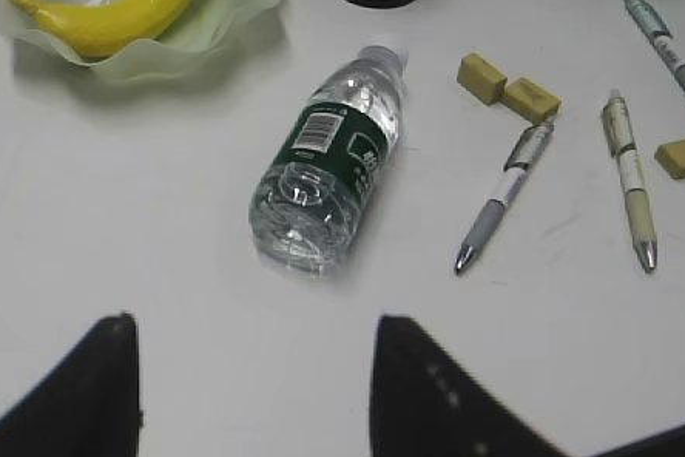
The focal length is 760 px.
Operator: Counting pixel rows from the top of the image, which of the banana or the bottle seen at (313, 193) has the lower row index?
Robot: the banana
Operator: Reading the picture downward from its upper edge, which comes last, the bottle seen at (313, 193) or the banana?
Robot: the bottle
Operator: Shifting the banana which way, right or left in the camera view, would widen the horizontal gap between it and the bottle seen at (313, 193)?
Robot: left
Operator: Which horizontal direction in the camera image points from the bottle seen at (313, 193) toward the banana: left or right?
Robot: left
